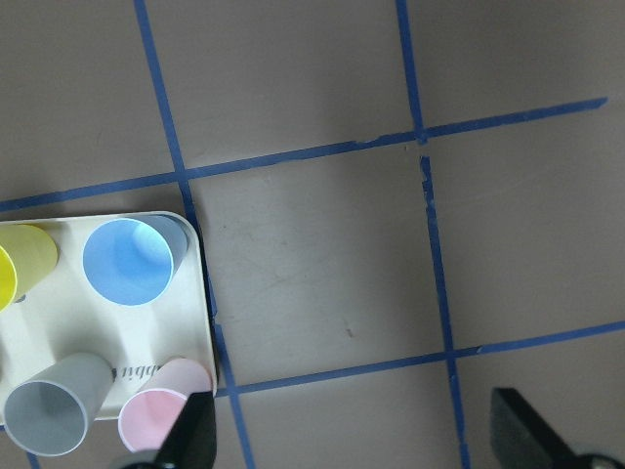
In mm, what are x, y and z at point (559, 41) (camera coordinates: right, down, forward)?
(232, -185, 429)

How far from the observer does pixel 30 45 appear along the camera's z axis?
421 mm

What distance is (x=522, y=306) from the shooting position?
482mm

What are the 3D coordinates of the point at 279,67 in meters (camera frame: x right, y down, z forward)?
(-0.034, -0.160, 0.429)

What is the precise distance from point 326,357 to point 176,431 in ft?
1.25

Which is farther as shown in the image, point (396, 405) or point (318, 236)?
point (396, 405)

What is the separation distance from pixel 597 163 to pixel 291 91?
1.027ft

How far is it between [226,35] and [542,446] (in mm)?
417

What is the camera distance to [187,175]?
448 mm

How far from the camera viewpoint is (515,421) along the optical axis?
128 millimetres

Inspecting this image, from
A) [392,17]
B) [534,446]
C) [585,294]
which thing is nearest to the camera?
[534,446]

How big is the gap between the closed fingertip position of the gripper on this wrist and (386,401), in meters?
0.37

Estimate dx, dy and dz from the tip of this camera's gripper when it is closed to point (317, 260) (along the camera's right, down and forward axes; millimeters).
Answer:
(-10, -33, 307)

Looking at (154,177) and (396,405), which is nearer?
(154,177)

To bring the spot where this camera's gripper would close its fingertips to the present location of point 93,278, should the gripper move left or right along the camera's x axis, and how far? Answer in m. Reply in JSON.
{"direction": "left", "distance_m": 0.200}

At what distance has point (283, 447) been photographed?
510mm

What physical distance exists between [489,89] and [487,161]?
6.9 cm

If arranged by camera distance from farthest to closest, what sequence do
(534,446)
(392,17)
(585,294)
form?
1. (585,294)
2. (392,17)
3. (534,446)

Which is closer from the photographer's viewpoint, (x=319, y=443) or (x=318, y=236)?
(x=318, y=236)

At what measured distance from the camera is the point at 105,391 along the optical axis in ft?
1.52

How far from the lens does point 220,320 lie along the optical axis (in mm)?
479

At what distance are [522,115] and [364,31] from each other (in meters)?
0.17

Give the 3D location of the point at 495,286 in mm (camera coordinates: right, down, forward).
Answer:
(190, 53, 477)

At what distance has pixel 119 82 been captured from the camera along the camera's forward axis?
0.43 m

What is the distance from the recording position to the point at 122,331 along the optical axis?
0.48 m

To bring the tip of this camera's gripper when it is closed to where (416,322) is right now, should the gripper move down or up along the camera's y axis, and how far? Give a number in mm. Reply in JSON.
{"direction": "down", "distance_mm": 35}

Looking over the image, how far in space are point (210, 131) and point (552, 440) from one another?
15.55 inches
